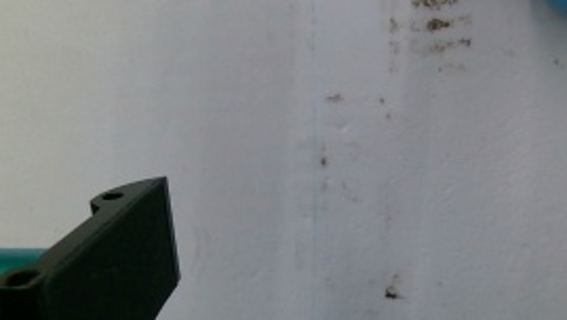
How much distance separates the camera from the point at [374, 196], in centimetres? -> 22.6
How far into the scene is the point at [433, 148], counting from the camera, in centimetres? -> 21.9
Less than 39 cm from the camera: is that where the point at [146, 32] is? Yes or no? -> Yes
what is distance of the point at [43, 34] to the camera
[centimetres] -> 25.7
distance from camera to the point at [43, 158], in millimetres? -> 261
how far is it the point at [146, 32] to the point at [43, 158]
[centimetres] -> 8.8
